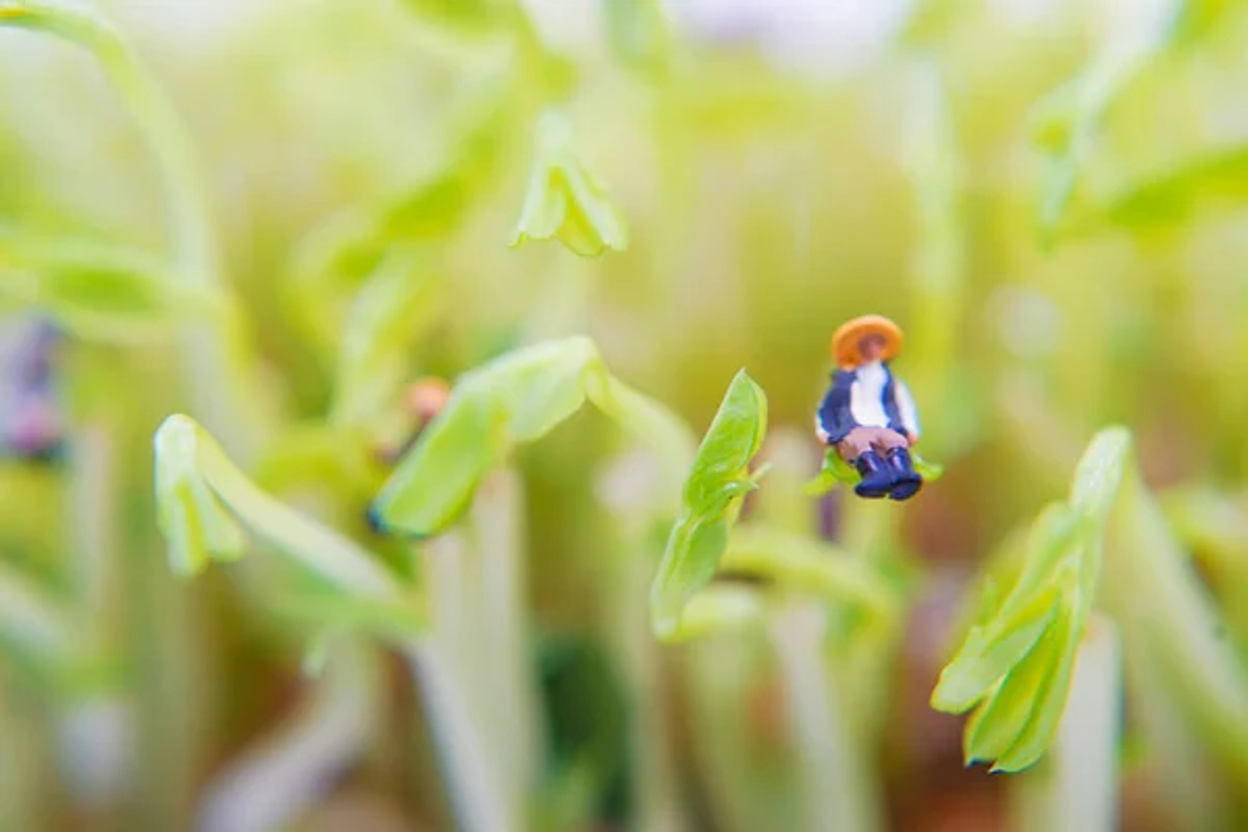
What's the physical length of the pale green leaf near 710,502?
0.018 meters.
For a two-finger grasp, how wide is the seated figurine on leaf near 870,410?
0.007 meters.
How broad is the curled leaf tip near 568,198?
0.007 meters.
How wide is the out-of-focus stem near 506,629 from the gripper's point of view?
0.004 meters.
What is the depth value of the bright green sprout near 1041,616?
0.148 meters.
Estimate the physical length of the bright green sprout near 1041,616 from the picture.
0.026 meters.
